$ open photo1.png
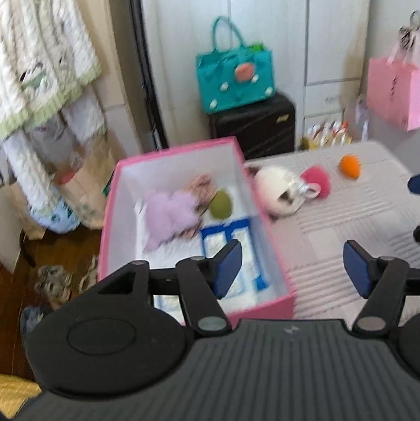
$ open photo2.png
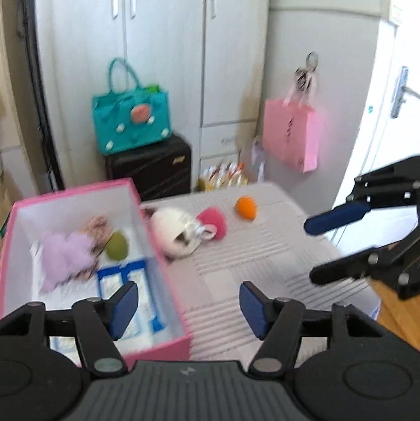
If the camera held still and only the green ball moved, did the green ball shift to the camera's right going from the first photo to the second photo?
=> no
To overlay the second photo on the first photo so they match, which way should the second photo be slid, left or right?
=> right
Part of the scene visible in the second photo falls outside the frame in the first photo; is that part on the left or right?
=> right
